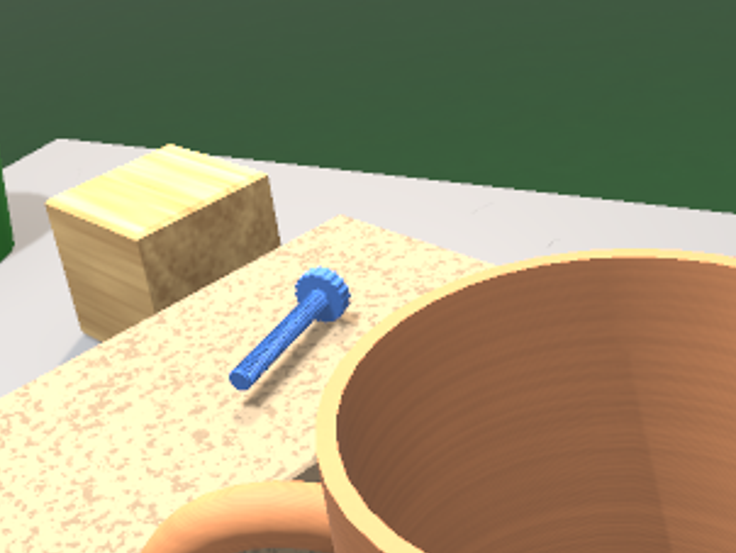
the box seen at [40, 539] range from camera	24 centimeters.
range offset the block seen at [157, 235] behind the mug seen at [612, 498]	12 centimeters.
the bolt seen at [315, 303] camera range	29 centimeters.
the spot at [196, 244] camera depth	35 centimeters.
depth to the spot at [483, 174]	241 centimeters.
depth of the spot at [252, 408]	27 centimeters.
